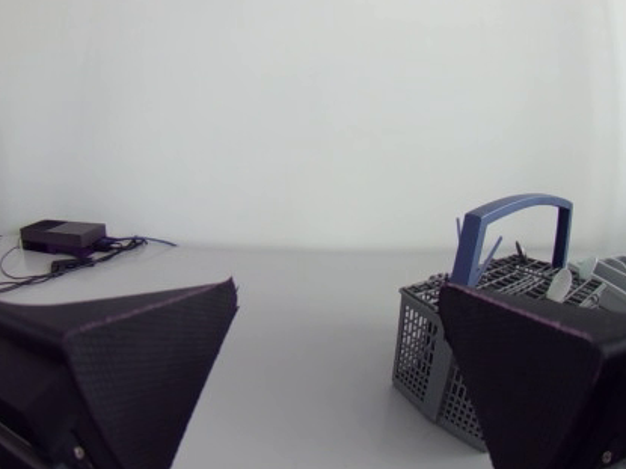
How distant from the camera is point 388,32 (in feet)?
2.259

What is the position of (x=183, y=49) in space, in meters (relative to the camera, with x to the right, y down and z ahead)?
(-0.326, -0.438, 0.700)

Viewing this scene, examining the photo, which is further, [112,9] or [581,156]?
[581,156]

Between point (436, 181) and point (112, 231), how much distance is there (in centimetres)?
85.7

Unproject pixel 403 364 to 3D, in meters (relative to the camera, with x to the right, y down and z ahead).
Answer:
(0.090, 0.135, 0.325)

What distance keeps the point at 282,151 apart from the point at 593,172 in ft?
3.015

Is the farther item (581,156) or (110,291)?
(581,156)

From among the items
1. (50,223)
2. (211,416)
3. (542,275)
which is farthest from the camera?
(50,223)

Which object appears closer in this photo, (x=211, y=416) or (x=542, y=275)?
(x=211, y=416)

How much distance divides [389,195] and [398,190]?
0.080ft

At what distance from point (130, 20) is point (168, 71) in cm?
20.8

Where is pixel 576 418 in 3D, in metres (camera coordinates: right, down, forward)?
(0.042, 0.032, 0.038)

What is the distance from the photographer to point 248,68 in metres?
0.716

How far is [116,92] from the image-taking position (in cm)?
72.4

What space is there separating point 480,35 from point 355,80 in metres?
0.359

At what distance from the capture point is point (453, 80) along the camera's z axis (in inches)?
28.20

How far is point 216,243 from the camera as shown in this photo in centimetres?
82.6

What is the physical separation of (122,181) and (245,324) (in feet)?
1.847

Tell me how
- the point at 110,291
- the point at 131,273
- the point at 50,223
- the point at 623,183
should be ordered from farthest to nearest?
the point at 623,183
the point at 50,223
the point at 131,273
the point at 110,291

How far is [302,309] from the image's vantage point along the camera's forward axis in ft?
1.748

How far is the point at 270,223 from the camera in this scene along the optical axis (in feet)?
2.665

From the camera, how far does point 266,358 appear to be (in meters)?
0.403

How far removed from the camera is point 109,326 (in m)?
0.054
